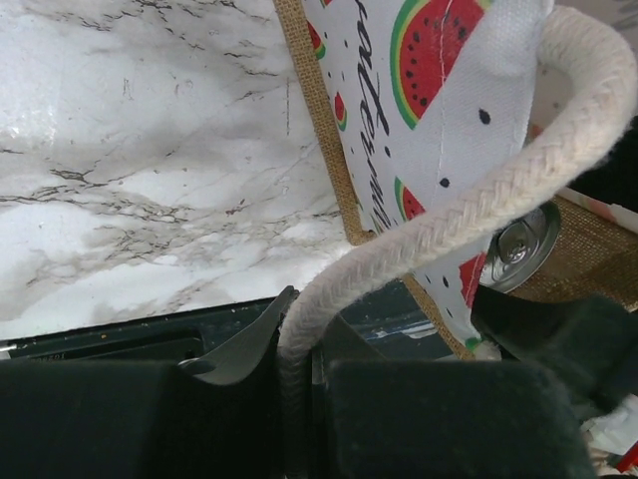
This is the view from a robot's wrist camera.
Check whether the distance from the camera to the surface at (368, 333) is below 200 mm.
No.
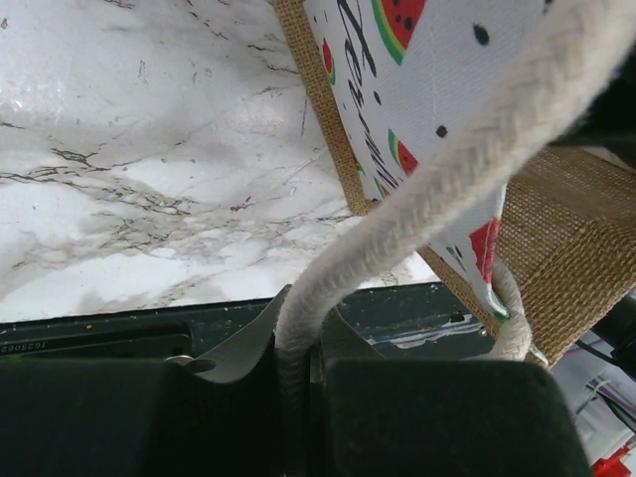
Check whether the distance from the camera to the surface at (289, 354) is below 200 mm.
Yes.
